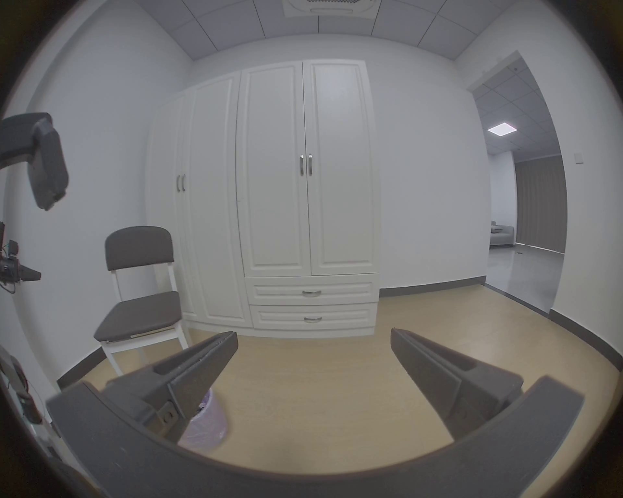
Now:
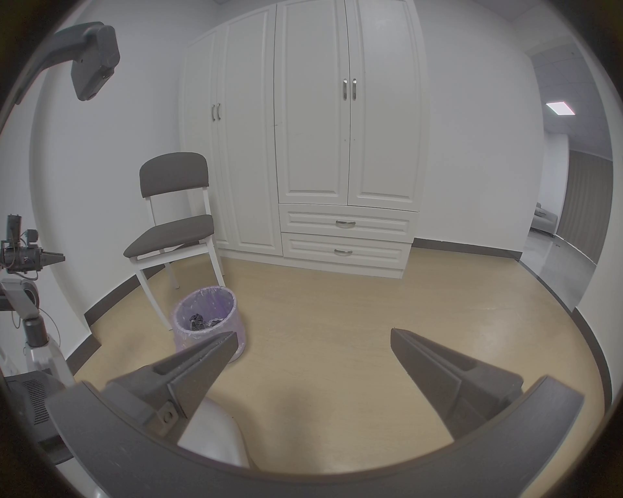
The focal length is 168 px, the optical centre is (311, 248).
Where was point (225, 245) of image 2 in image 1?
[193, 317]
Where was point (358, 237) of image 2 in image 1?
[325, 303]
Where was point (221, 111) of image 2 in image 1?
[186, 182]
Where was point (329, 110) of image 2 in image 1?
[288, 187]
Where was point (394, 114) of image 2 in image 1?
[348, 186]
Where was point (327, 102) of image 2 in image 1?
[286, 179]
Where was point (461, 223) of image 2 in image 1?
[422, 266]
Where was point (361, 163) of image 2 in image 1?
[320, 235]
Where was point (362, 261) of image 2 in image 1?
[333, 324]
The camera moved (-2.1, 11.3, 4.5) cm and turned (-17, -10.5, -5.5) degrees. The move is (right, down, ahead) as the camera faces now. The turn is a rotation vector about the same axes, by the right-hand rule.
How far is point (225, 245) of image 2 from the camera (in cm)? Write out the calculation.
Match in image 1: (193, 317)
Lens distortion: too large to triangulate
Depth by eye ≈ 122.8 cm
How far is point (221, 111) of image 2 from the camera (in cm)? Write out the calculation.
Match in image 1: (186, 182)
Lens distortion: too large to triangulate
Depth by eye ≈ 77.1 cm
